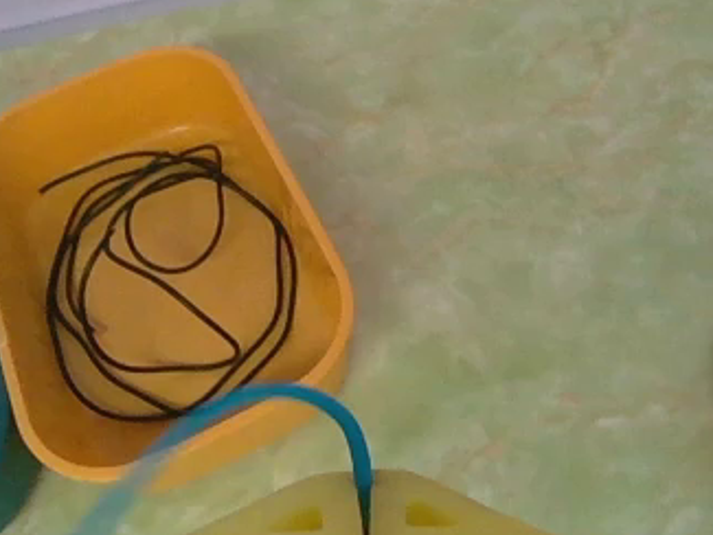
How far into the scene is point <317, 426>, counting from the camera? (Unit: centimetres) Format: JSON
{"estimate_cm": 44.2}
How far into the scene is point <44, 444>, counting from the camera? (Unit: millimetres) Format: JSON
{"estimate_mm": 383}
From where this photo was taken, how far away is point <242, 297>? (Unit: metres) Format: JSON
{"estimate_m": 0.479}
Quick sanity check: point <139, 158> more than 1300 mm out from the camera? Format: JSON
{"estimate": false}
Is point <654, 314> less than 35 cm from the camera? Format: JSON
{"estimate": false}
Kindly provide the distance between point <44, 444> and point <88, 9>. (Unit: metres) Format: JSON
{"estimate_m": 0.383}
